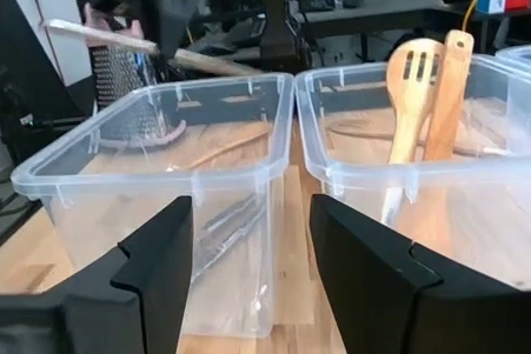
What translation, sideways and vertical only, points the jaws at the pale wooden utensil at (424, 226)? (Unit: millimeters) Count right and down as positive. (104, 61)
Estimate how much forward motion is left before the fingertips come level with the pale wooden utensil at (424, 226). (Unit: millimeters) 86
